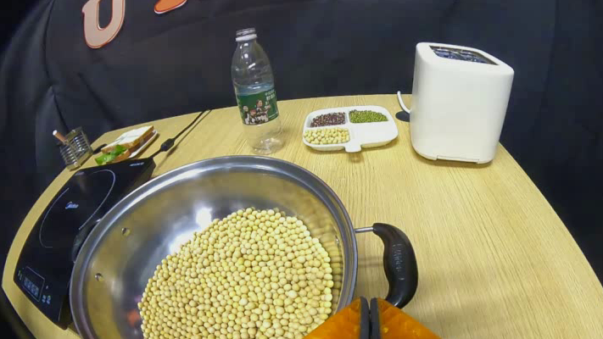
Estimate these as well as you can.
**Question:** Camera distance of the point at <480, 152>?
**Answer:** It's 31.2 centimeters away.

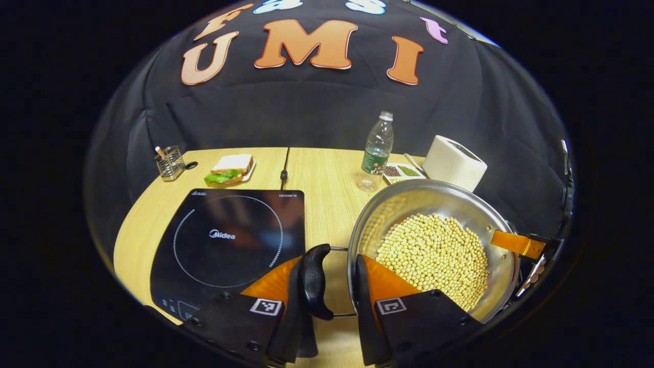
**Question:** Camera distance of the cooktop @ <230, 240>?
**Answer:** It's 20.6 centimeters away.

